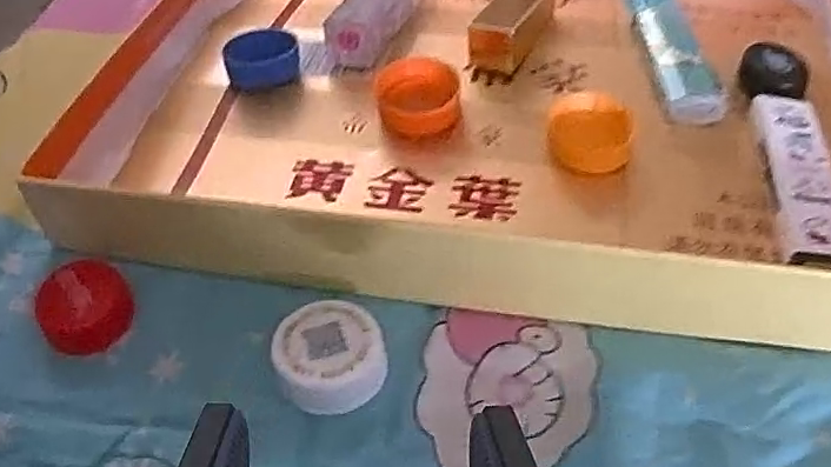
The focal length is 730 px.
Q: Horizontally in the photo, is the path from the red cap at 81,305 to the white cap at 330,355 to the right or to the left?
A: right
Q: Compared with 1 cm, is the white cap at 330,355 narrower?
A: No
Q: left or right: which way does the tray at 496,295 go to reach the white cap at 330,355?
A: left
